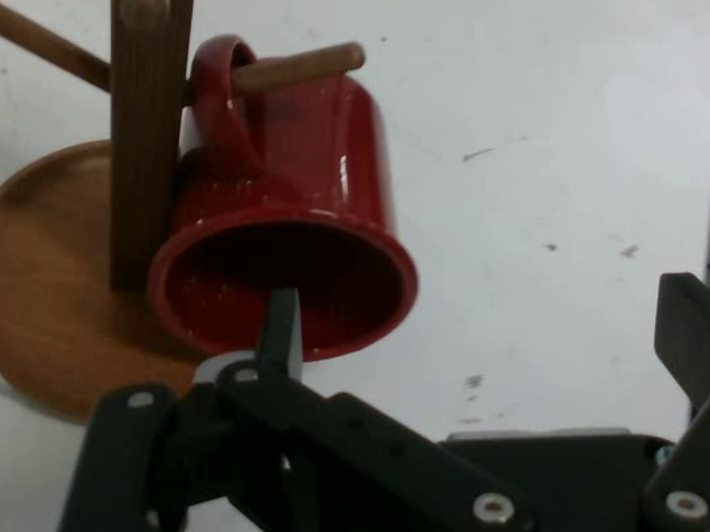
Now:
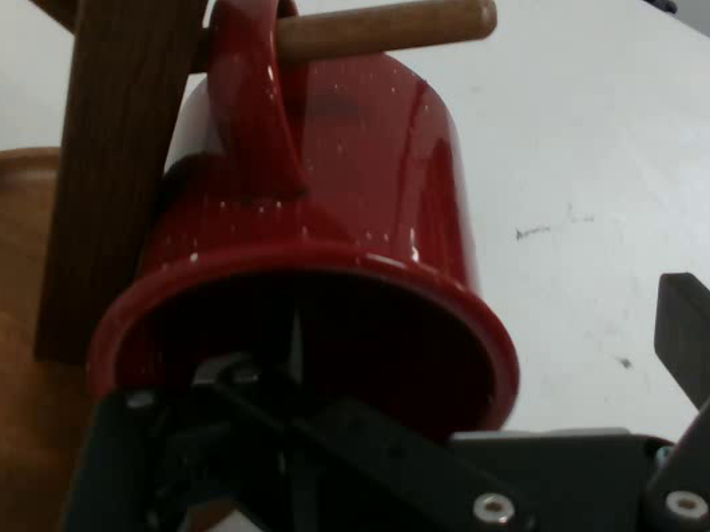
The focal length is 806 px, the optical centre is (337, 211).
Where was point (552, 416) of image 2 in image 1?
[490, 294]
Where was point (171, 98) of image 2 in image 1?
[173, 128]
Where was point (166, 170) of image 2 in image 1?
[180, 159]
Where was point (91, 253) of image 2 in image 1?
[138, 220]
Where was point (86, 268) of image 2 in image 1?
[136, 230]
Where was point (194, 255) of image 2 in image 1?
[200, 220]
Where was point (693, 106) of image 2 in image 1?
[621, 25]
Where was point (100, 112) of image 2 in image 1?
[132, 138]
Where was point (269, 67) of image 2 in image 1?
[229, 101]
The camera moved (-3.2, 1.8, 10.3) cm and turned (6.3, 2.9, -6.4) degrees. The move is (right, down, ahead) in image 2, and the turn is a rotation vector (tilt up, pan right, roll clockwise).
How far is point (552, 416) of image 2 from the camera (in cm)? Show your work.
Match in image 1: (490, 294)
Lens distortion: small
With the camera's turn undone = (490, 294) rotated by (-6.3, -2.9, 6.4) degrees = (435, 398)
Shift in x = 435 − 552 = -117 px
Pixels from centre = 435 − 337 = 98 px
Depth = (focal length × move right − pixels from centre × move ahead) ÷ shift = (806 × (-3.2) − 98 × 10.3) ÷ (-117) = (-2579.2 − 1009.4) ÷ (-117) = -3588.6 ÷ (-117) = 30.7 cm
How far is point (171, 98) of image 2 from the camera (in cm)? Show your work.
Match in image 1: (173, 128)
Lens distortion: small
With the camera's turn undone = (173, 128) rotated by (-6.3, -2.9, 6.4) degrees = (137, 196)
Shift in y = 196 − 98 = 98 px
Pixels from centre = 196 − 211 = -15 px
Depth = (focal length × move down − pixels from centre × move ahead) ÷ shift = (806 × 1.8 − (-15) × 10.3) ÷ 98 = (1450.8 − (-154.5)) ÷ 98 = 1605.3 ÷ 98 = 16.4 cm
